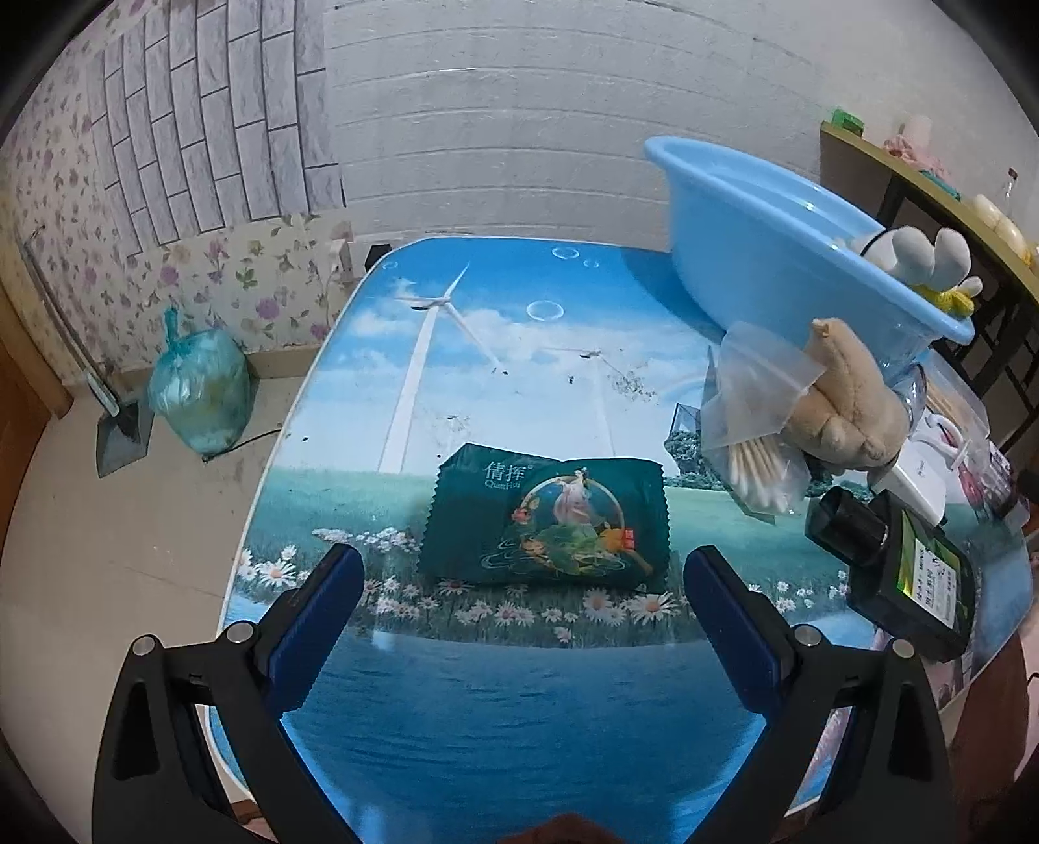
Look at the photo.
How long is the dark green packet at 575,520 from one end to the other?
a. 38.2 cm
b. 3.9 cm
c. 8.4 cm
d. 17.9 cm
c
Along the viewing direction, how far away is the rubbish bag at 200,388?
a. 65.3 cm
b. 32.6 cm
a
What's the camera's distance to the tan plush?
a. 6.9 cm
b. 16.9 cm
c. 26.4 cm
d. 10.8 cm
d
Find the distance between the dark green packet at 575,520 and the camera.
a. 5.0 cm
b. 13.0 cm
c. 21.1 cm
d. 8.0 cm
b
